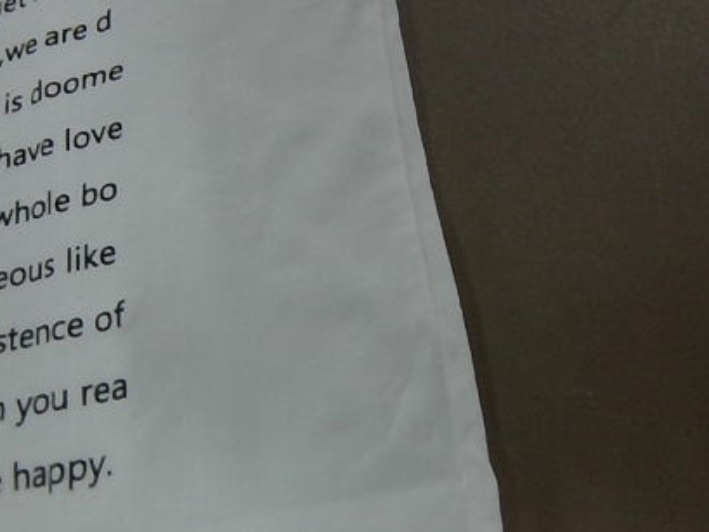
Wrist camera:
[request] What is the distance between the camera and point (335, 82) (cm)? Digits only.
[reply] 25.3
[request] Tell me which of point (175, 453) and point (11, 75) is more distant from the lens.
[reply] point (11, 75)
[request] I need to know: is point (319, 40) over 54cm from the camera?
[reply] nope
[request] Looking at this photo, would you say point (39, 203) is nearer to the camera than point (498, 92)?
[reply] nope
